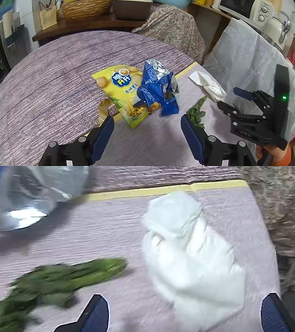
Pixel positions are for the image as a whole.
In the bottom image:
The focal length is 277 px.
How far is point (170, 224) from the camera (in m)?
0.170
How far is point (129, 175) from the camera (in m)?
0.255
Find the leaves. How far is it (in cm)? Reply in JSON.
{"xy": [49, 287], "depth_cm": 14.9}
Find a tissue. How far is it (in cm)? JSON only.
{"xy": [192, 256], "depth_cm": 16.4}
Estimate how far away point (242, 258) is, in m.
0.199
